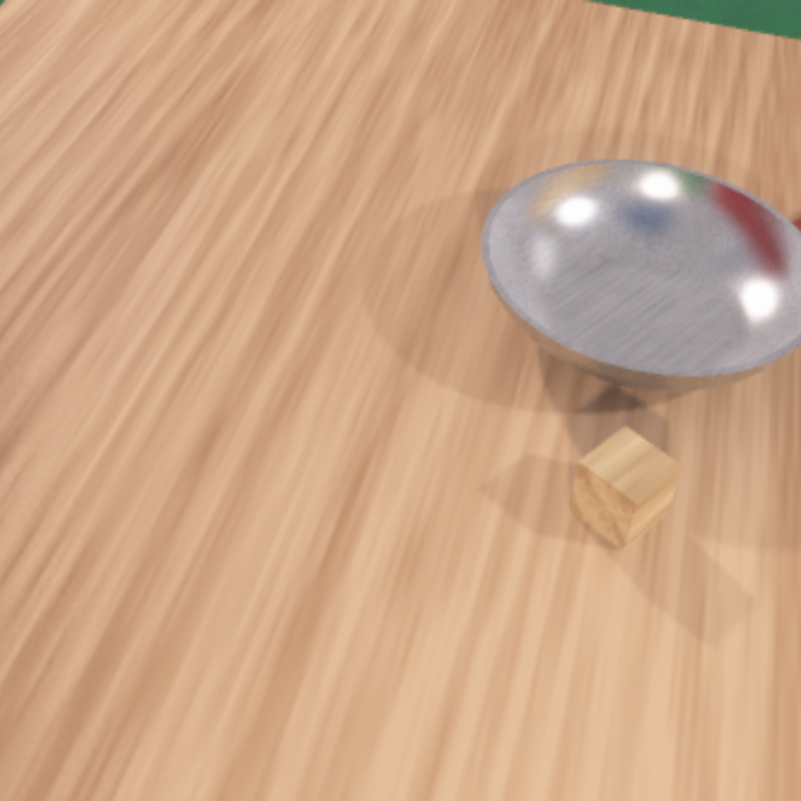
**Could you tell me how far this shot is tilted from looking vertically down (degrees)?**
45°.

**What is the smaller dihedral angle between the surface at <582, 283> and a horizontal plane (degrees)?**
1°.

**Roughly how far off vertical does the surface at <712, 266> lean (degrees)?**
58°.

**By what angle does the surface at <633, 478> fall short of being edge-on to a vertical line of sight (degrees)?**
90°.

